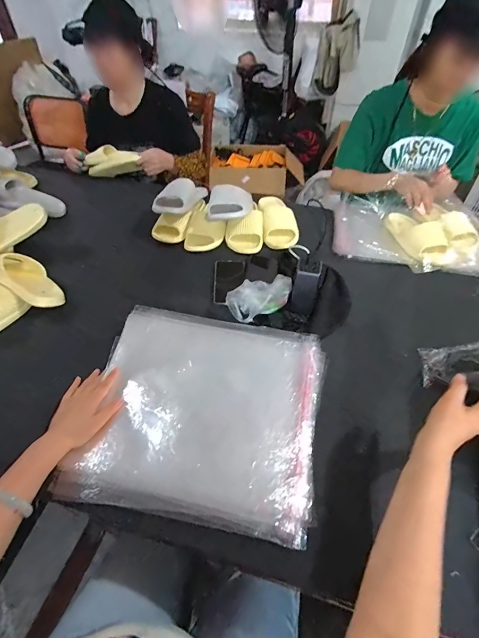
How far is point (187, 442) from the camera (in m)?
0.536
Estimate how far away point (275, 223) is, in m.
0.957
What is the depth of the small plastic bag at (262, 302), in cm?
69.8
